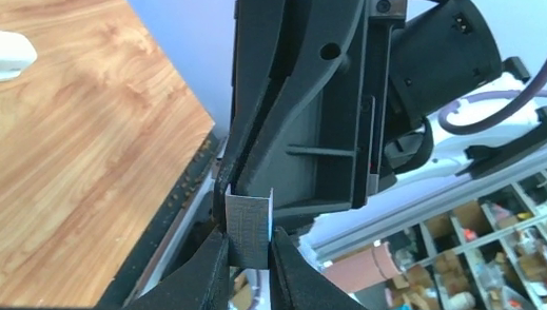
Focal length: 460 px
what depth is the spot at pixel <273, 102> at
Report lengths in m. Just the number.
0.168

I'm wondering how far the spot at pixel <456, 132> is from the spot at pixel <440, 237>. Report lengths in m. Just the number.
4.899

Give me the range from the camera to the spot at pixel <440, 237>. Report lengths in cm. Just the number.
492.1

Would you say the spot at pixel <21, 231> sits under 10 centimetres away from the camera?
No

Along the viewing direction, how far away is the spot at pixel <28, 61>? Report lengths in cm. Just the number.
40.0

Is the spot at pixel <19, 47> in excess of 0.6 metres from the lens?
No

